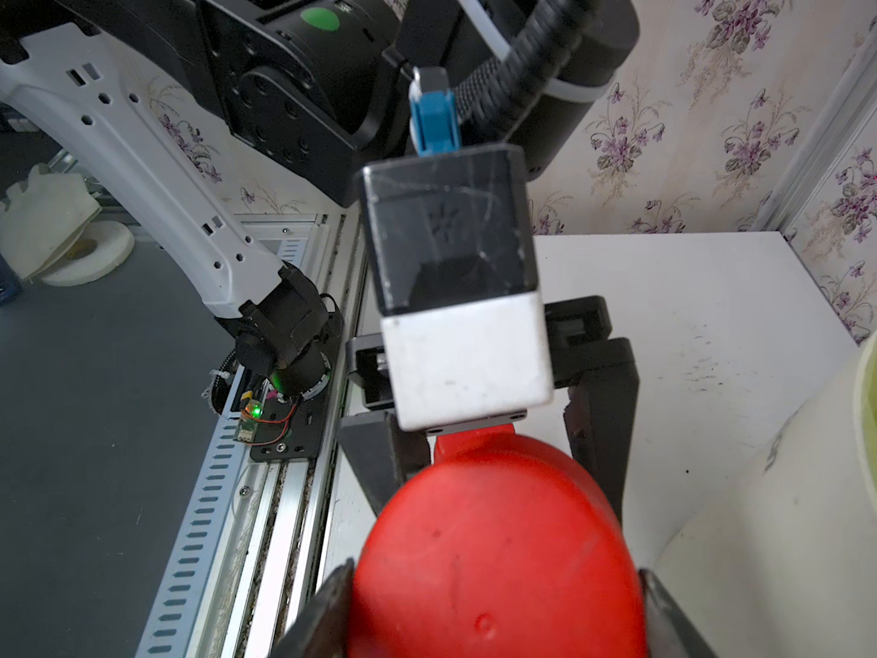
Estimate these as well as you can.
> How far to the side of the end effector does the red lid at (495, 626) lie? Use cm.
0.1 centimetres left
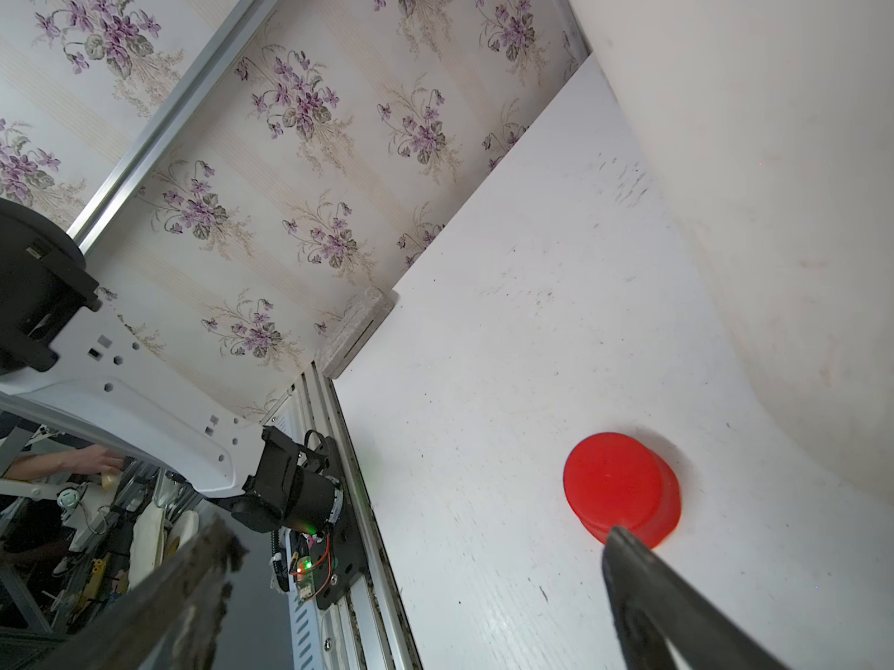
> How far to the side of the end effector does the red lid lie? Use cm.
13.9 centimetres right
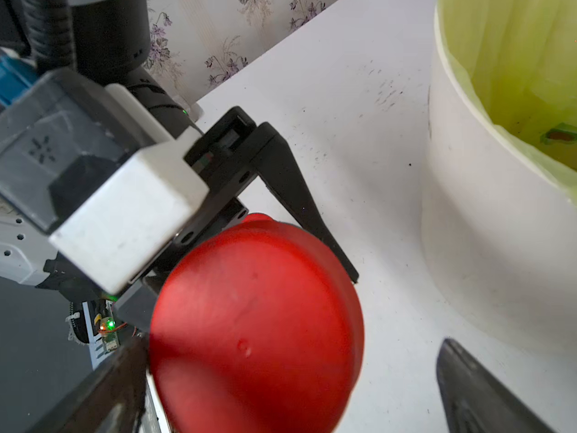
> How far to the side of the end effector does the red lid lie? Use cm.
1.0 centimetres left
